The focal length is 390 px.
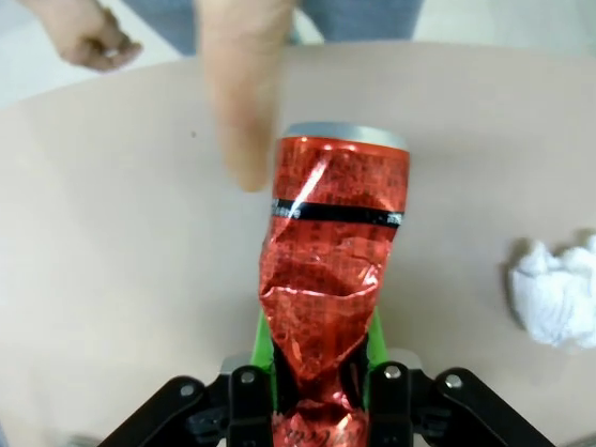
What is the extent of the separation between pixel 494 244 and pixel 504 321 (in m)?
0.042

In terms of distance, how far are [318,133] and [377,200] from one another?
30 millimetres

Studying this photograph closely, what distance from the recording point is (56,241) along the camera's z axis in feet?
0.725

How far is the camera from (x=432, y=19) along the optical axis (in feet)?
3.277

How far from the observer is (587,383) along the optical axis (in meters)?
0.175

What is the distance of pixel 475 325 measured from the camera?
0.186m

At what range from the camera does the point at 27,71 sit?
123.4 cm

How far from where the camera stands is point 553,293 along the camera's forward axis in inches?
6.09

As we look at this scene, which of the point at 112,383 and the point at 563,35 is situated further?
the point at 563,35

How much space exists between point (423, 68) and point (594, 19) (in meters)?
1.324

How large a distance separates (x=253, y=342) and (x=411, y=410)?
0.112m

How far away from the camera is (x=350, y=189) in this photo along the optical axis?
130mm

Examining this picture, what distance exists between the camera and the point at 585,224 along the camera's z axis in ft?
0.574

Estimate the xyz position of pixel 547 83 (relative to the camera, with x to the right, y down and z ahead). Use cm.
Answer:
(13.7, -7.7, 17.6)

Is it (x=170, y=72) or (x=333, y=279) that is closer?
(x=333, y=279)

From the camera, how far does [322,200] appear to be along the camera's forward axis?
0.426 ft

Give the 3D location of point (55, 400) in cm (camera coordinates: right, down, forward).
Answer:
(-17.6, 12.9, 22.7)

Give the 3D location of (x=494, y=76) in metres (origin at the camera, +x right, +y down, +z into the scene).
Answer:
(0.104, -0.078, 0.180)

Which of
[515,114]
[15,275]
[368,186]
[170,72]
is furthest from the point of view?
[15,275]

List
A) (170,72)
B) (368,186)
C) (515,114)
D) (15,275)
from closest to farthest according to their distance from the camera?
(368,186) → (515,114) → (170,72) → (15,275)

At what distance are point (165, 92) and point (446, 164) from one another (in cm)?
15.7

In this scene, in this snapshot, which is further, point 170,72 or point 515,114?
point 170,72

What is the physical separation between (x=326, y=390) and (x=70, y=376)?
0.195 m
